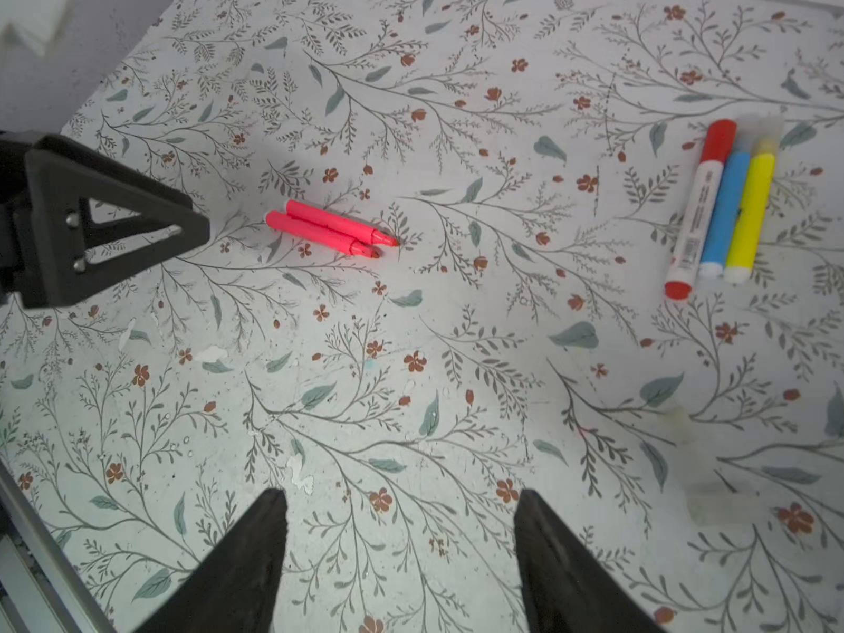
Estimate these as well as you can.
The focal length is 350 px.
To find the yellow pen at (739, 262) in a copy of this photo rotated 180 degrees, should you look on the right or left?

left

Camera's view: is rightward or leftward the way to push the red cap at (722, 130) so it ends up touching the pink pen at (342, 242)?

leftward

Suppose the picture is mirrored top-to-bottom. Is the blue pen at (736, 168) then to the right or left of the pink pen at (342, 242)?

right

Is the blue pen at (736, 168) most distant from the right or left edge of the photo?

left

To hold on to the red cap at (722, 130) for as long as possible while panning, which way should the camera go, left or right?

right

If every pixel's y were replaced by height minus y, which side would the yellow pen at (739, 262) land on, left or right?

right

